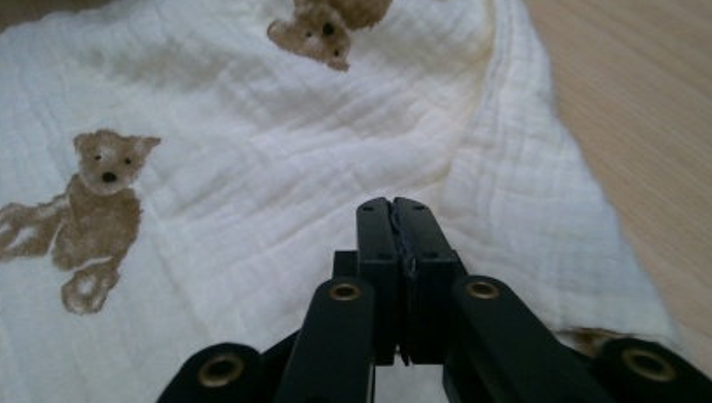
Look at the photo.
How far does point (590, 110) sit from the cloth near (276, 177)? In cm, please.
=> Roughly 13.7 cm in a straight line.
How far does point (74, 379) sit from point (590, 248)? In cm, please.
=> Roughly 17.4 cm in a straight line.
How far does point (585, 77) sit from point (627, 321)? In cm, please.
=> Roughly 11.7 cm in a straight line.
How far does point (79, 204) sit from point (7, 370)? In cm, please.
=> Roughly 6.2 cm in a straight line.
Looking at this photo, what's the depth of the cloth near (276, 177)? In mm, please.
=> Around 156 mm.
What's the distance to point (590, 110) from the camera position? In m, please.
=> It's about 0.162 m away.
